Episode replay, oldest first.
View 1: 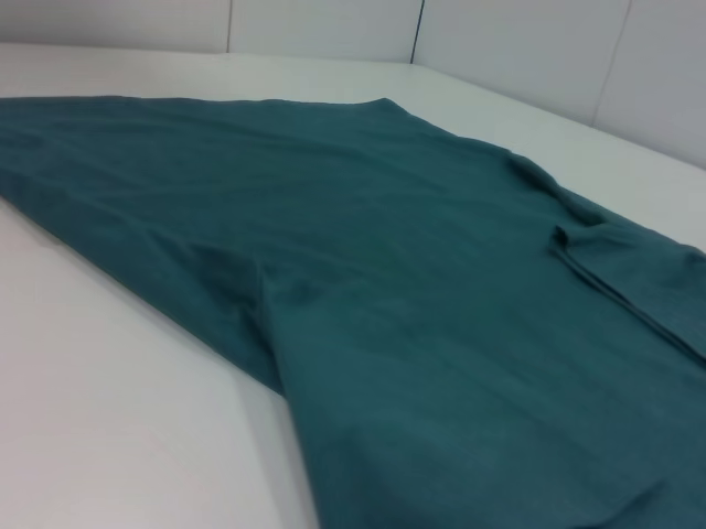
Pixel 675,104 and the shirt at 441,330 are 0.719 metres apart.
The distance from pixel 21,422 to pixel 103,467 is 0.041 metres.
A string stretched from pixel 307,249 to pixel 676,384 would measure 0.231 metres.
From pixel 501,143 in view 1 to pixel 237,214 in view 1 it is 0.441 metres.
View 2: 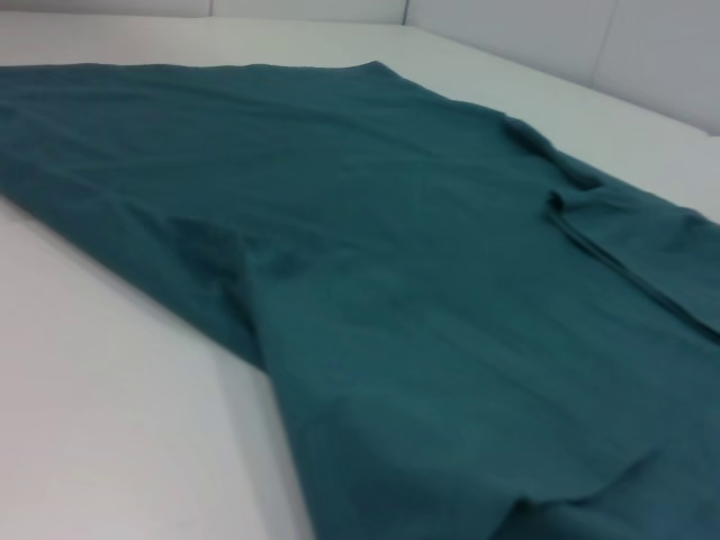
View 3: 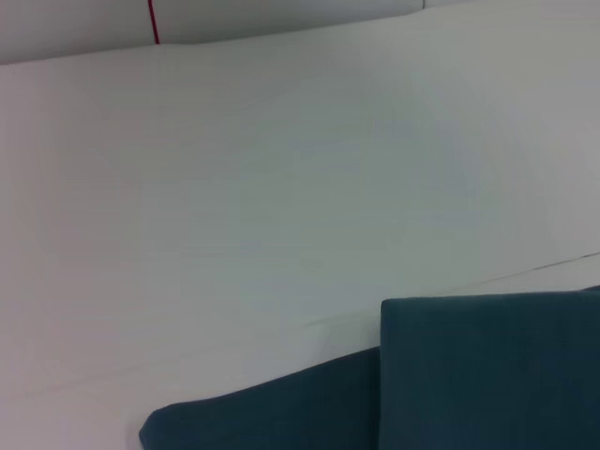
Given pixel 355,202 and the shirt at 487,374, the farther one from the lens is pixel 355,202.
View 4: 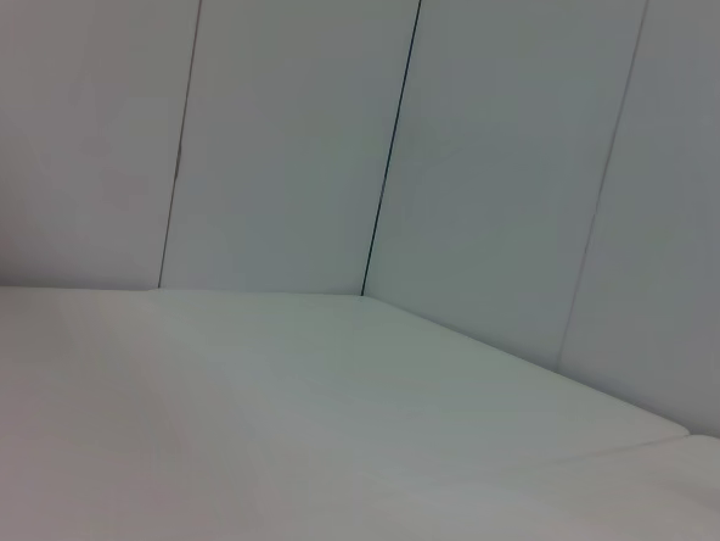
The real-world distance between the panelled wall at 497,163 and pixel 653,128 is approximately 0.235 metres.
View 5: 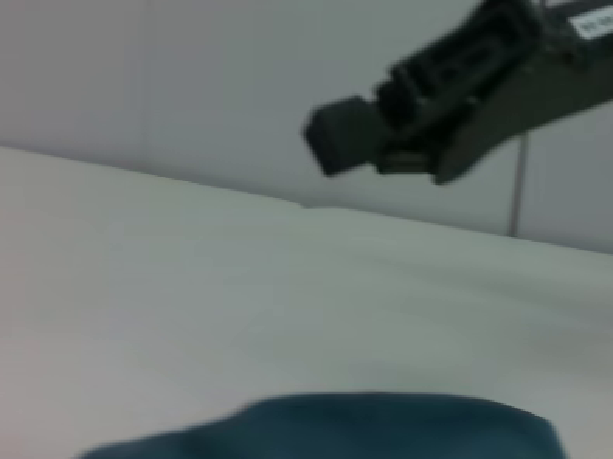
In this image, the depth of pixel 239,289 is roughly 0.630 metres.
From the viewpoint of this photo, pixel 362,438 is 0.419 metres away.
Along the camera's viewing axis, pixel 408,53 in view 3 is 0.696 metres out.
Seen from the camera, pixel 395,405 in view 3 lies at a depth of 0.268 metres.
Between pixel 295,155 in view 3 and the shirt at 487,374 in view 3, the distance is 0.267 metres.
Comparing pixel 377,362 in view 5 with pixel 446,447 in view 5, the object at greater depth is pixel 377,362 in view 5.
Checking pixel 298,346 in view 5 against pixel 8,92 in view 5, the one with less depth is pixel 298,346 in view 5.
